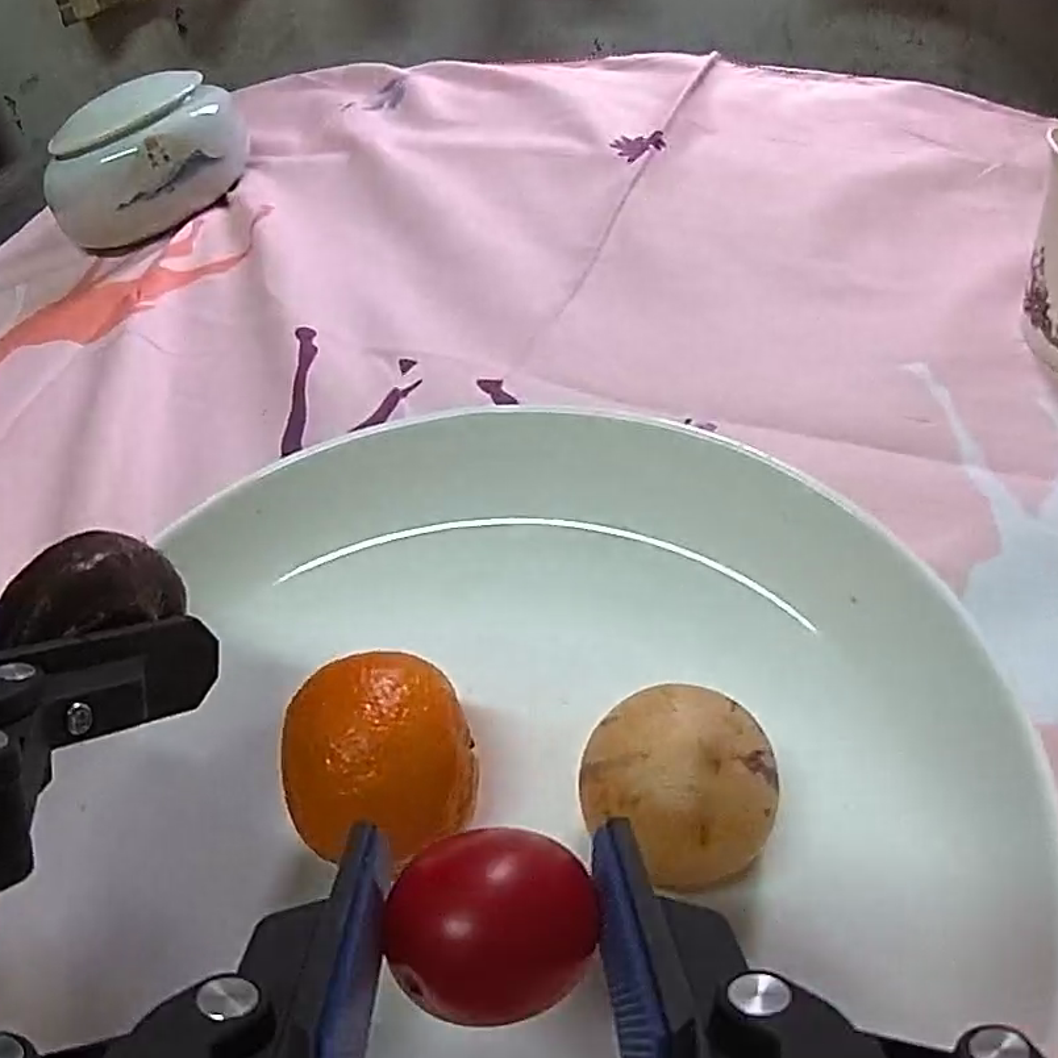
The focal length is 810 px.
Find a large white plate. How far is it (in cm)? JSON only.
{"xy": [574, 519], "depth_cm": 21.4}
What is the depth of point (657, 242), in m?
0.31
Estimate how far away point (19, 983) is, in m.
0.16
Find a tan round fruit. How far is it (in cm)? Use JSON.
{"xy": [679, 788], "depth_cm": 14.9}
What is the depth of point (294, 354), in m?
0.30
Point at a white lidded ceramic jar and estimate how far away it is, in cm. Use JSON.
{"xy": [146, 157], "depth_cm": 37.8}
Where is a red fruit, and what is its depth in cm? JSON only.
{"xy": [491, 927], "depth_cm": 10.1}
